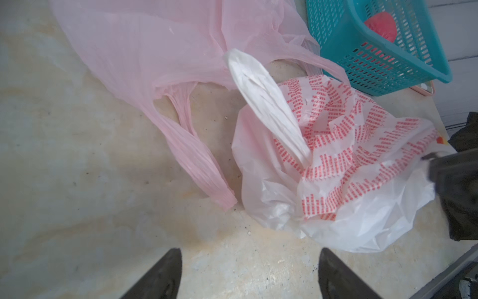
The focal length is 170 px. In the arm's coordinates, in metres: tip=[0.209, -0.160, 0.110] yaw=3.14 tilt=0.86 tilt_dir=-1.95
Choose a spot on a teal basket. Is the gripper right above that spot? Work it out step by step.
Teal basket: at (384, 66)
Going straight down, the gripper lands at: (208, 234)
Error right in the picture: about 0.254 m
Error up in the picture: about 0.232 m
Picture right, in the arm's axes = (cos(yaw), sin(yaw)) = (cos(3.14), sin(3.14)) = (-1.000, 0.002)
Picture up, in the arm's axes = (-sin(yaw), cos(yaw)) = (-0.002, -1.000)
Move = error right * picture right + error up * picture up = 0.254 * (-1.000, 0.002) + 0.232 * (-0.002, -1.000) = (-0.254, -0.231) m
Target = tip + move = (0.209, -0.160) + (-0.254, -0.231) = (-0.045, -0.391) m
Length of the move = sqrt((-0.254)^2 + (-0.231)^2) = 0.343 m
Lined up (within 0.02 m)? 0.343 >= 0.02, so no
